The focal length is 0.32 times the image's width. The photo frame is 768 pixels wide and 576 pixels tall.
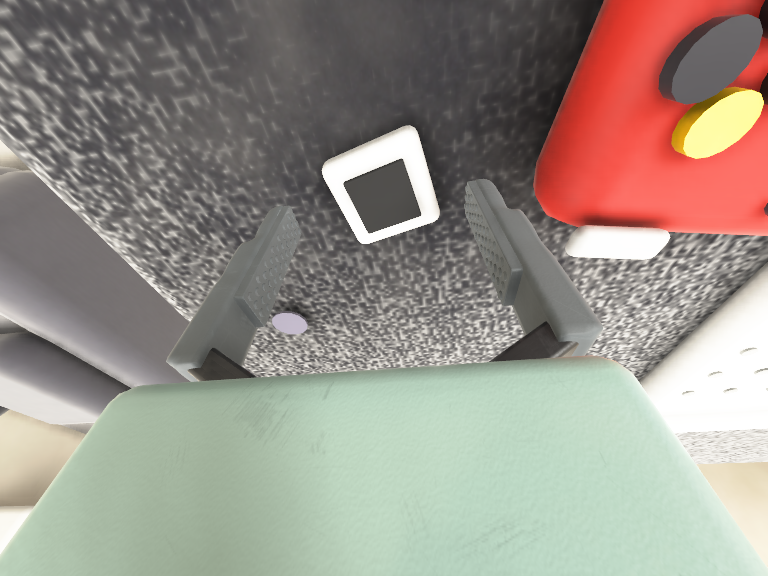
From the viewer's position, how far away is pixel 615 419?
3.4 cm

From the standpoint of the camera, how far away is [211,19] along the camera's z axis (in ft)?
0.337

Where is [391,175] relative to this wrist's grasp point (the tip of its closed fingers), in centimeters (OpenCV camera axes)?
(0.6, -1.5, -0.1)

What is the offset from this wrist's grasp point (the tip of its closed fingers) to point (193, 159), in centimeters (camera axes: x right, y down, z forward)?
(-9.4, -2.7, 0.9)

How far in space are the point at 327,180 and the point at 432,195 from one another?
5.4 cm

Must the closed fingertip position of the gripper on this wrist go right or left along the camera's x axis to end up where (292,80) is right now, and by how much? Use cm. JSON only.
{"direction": "left", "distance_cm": 3.6}

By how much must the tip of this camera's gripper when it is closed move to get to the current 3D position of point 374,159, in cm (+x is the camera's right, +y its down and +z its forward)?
(-0.2, -2.2, -0.3)

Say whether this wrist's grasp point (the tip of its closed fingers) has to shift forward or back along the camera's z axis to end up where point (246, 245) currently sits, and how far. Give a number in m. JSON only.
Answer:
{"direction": "back", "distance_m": 0.024}

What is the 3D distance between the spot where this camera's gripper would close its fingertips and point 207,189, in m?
0.097

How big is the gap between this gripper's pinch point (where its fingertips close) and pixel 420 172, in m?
0.027

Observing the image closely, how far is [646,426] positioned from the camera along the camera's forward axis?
0.033 meters

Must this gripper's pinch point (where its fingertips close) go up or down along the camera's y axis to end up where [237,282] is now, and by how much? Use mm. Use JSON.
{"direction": "down", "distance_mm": 36}

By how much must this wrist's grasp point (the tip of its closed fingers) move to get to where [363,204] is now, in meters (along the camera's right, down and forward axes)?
(-0.008, -0.005, 0.010)

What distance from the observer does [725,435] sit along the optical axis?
16.81 inches

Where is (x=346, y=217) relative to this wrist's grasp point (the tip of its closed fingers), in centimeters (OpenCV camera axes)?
(-1.8, -0.1, 2.0)

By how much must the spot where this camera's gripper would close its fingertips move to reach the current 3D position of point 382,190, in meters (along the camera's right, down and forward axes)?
(0.002, -0.010, 0.004)

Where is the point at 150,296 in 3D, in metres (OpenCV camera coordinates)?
(-0.916, 0.033, 1.067)

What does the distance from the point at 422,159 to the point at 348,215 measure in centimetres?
4.7

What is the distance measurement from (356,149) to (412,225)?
48 mm

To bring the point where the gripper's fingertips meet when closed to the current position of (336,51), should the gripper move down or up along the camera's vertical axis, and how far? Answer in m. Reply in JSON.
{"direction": "up", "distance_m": 0.057}
